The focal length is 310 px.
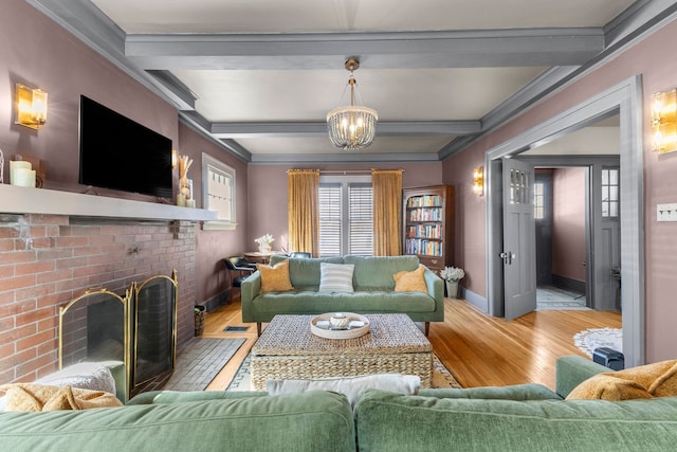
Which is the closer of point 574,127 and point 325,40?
point 325,40

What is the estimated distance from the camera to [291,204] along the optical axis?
6164mm

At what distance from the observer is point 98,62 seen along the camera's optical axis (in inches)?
91.7

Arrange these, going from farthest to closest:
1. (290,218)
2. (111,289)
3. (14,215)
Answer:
(290,218), (111,289), (14,215)

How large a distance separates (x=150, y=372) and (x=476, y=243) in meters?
4.44

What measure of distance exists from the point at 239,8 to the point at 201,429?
240 centimetres

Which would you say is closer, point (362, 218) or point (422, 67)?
point (422, 67)

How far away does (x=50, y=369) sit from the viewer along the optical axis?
5.99ft

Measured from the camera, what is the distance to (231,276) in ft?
17.6

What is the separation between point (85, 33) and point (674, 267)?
419 cm

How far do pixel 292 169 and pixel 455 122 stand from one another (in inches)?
124

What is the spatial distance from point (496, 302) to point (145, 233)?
14.1 feet

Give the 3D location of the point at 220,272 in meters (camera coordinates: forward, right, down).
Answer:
(4.92, -1.87, 0.74)

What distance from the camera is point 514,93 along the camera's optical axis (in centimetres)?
347

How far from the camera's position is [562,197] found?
6.15m

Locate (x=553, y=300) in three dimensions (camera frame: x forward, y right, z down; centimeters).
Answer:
(523, 364, 125)

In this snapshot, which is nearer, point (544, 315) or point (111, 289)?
point (111, 289)

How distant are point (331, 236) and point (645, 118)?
491 centimetres

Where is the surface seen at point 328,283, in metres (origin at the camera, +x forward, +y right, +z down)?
(3.76, -0.12, 0.69)

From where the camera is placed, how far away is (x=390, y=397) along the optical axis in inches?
31.3

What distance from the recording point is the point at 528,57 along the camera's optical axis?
2436mm

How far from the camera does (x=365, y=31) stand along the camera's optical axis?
2.34 m

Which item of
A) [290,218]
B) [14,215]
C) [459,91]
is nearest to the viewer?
[14,215]
